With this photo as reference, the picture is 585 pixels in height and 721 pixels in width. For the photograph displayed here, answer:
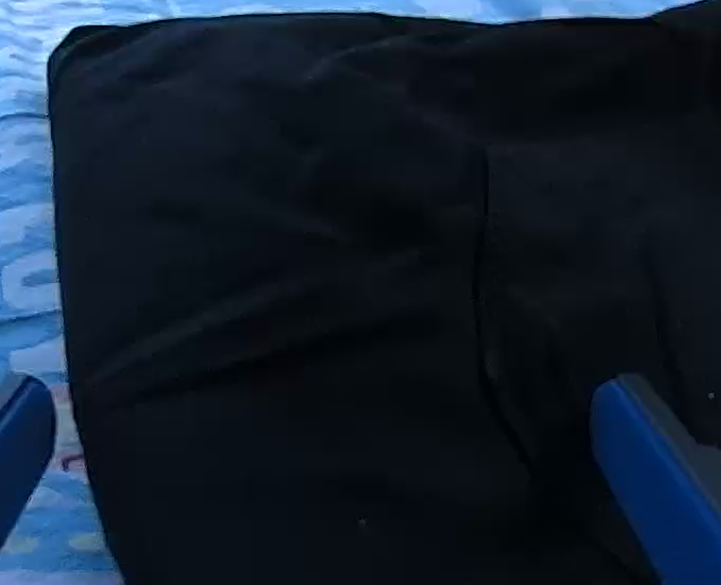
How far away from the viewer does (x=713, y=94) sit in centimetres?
17.3

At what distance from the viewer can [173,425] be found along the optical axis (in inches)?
4.27

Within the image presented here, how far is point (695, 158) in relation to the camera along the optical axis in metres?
0.167

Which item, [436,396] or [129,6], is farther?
[129,6]

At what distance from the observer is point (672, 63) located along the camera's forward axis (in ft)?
0.558

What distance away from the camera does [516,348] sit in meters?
0.128

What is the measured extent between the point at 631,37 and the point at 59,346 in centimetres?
17.6

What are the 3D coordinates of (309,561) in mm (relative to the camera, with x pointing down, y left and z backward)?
(47, 8, -105)

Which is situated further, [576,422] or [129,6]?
[129,6]

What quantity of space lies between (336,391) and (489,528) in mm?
38

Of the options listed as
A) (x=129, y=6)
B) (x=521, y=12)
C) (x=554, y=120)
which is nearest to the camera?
(x=554, y=120)

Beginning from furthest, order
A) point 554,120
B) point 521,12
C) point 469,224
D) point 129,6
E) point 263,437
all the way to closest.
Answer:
point 521,12 > point 129,6 > point 554,120 > point 469,224 > point 263,437

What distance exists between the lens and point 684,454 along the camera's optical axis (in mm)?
88

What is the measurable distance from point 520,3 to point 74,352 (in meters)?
0.249

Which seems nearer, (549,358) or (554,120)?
(549,358)

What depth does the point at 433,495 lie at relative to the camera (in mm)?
114

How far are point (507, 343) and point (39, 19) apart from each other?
21.9 cm

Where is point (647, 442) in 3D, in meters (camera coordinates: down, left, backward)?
(0.025, -0.045, -0.095)

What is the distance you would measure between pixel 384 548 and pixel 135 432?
4.8cm

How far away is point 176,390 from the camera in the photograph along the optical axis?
110 mm

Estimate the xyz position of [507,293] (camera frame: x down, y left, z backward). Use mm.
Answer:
(1, -31, -134)

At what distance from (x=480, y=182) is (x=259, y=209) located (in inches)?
2.03

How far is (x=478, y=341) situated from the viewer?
0.420 ft
